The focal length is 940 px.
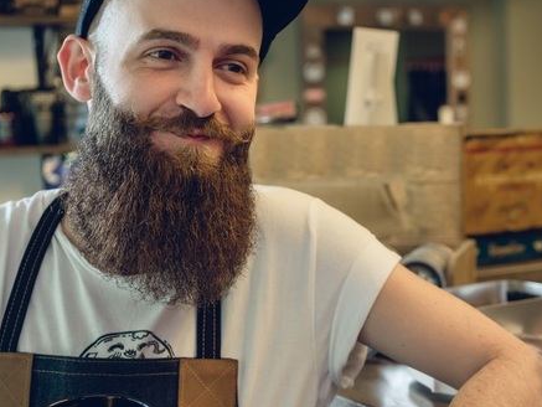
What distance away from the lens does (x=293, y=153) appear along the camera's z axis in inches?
102

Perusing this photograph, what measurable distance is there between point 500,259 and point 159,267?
94.7 inches

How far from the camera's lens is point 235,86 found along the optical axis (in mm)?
1489

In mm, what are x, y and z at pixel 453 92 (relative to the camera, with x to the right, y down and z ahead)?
(1445, -882, 7349)

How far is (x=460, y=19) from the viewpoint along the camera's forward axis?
290 inches

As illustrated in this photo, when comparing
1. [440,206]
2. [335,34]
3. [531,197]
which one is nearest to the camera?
[440,206]

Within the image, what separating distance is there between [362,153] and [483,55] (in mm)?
5155

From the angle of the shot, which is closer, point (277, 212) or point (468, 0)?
point (277, 212)

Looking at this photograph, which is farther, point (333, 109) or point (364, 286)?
point (333, 109)

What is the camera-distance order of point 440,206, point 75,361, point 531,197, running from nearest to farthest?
1. point 75,361
2. point 440,206
3. point 531,197

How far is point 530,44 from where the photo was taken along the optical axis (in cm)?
757

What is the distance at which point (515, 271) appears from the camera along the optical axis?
353 cm

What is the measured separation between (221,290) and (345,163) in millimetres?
1289

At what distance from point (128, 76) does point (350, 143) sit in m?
1.29

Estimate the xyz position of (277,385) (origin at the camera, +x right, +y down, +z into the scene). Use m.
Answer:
(0.01, 0.27, 1.42)

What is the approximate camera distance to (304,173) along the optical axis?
8.61 ft

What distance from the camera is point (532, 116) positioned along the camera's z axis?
7.61 meters

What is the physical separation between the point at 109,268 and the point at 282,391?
1.05ft

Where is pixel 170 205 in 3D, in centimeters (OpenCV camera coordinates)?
(-16, 0, 149)

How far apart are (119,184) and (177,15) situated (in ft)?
0.91

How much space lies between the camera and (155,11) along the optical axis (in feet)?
4.77

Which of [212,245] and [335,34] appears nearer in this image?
[212,245]

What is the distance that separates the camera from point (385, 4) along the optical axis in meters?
7.11
